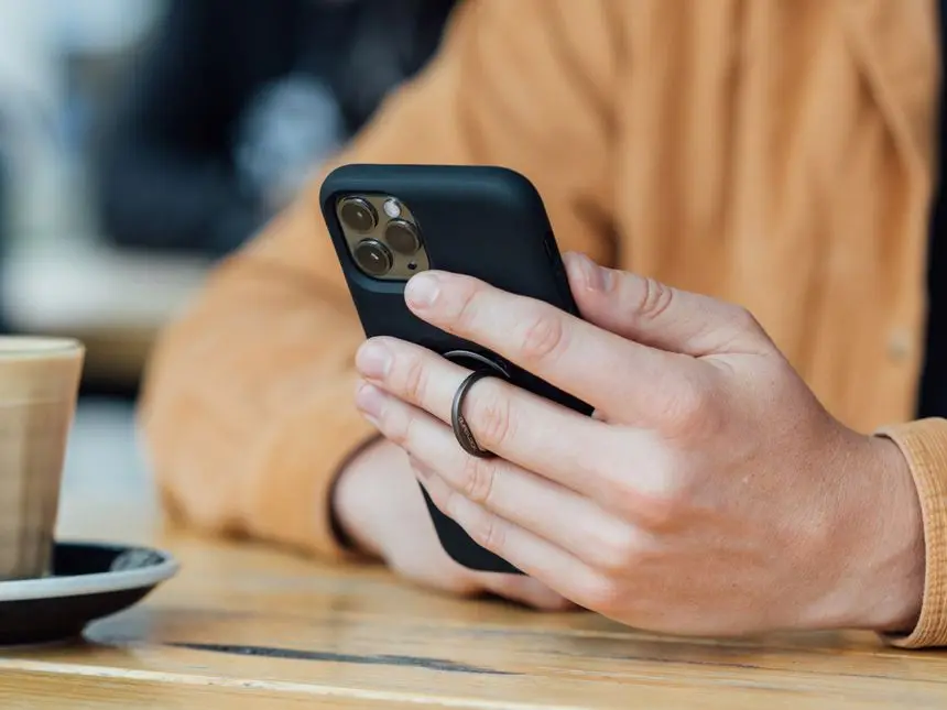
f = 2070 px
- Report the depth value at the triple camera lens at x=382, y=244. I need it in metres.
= 0.695
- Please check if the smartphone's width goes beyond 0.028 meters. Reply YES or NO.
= YES.
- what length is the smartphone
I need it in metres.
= 0.137
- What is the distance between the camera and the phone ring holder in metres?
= 0.695
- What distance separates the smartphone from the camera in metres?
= 0.679
